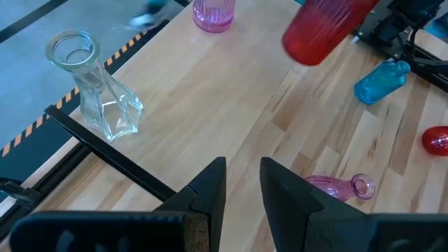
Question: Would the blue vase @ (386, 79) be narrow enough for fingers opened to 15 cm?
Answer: yes

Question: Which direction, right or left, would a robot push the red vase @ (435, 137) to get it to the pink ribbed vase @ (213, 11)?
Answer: left

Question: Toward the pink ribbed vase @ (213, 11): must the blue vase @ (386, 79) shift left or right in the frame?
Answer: left

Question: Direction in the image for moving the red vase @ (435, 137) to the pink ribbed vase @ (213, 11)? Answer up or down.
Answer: up

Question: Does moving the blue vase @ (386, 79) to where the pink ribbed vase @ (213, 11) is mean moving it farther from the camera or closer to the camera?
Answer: closer

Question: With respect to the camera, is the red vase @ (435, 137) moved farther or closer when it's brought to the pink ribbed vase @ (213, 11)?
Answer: closer

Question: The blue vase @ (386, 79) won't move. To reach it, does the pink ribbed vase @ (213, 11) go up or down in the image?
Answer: down

